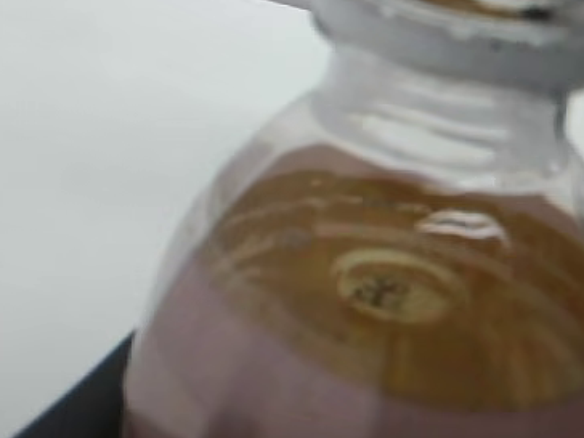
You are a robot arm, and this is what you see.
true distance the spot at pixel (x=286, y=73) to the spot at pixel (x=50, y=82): 15.3 cm
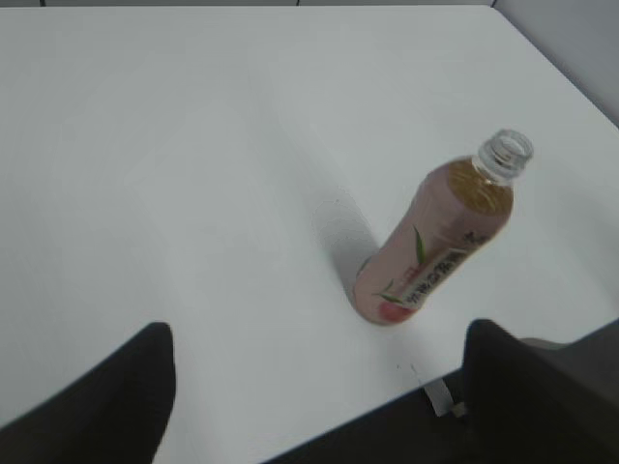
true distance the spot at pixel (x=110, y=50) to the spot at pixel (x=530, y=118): 57.5 cm
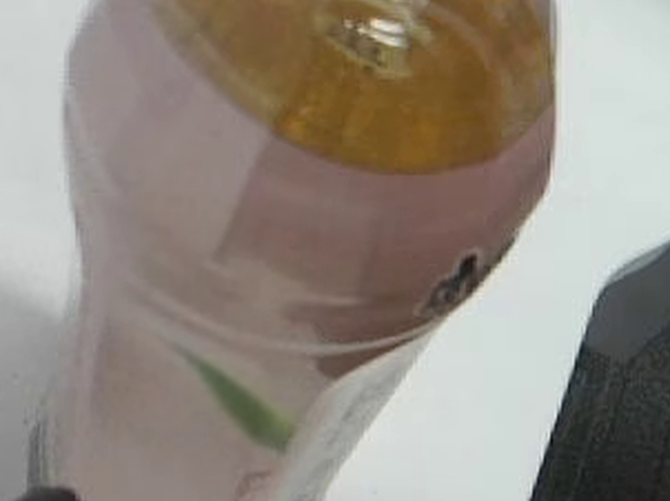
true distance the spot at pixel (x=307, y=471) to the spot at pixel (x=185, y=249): 7.1 cm
